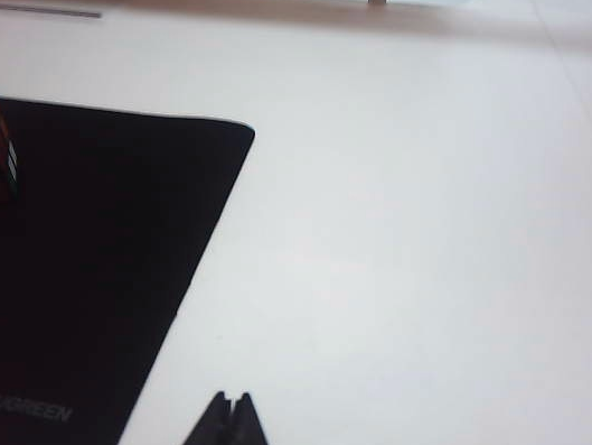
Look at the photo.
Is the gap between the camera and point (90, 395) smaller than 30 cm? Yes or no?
Yes.
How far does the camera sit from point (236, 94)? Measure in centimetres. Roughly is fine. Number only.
46
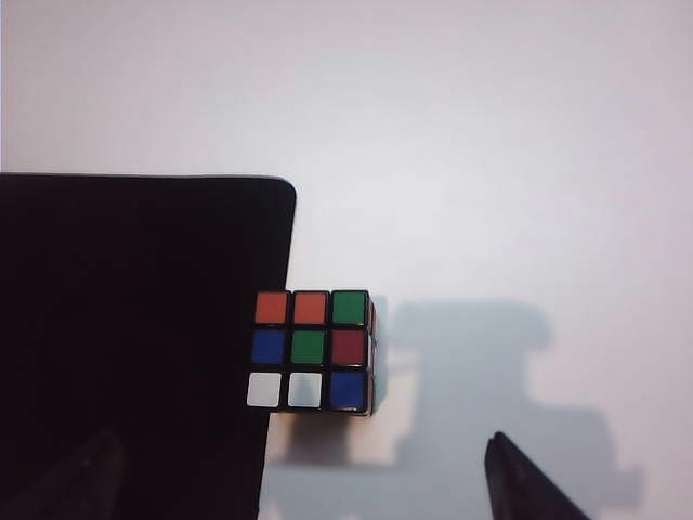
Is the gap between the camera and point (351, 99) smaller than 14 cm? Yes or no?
No.
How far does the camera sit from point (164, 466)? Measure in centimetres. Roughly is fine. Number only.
27
